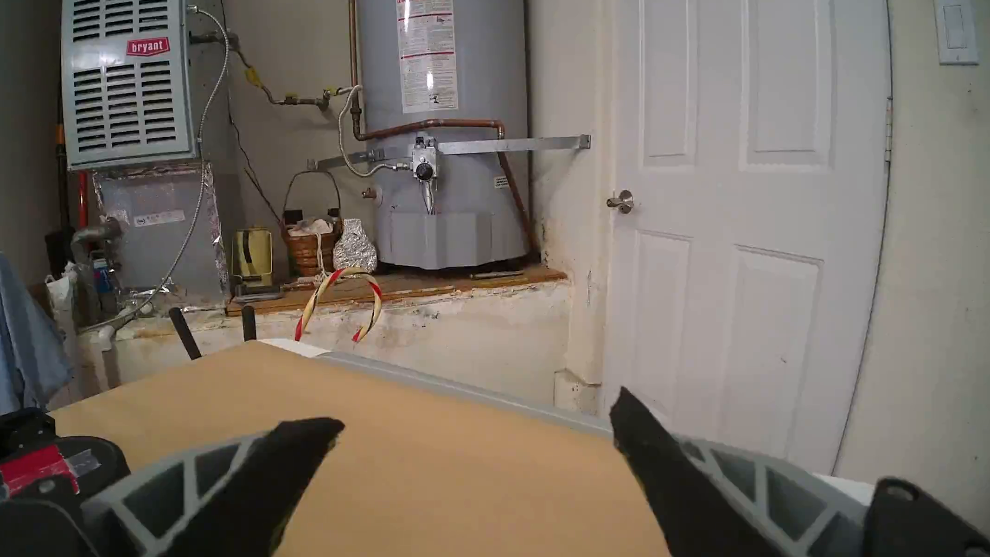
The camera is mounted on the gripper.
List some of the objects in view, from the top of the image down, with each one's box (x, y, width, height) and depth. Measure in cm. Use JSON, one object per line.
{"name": "wicker basket", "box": [282, 171, 61, 105], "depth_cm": 157.6}
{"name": "silver foil object", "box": [332, 218, 46, 55], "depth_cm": 163.9}
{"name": "yellow container", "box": [236, 227, 37, 60], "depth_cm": 145.1}

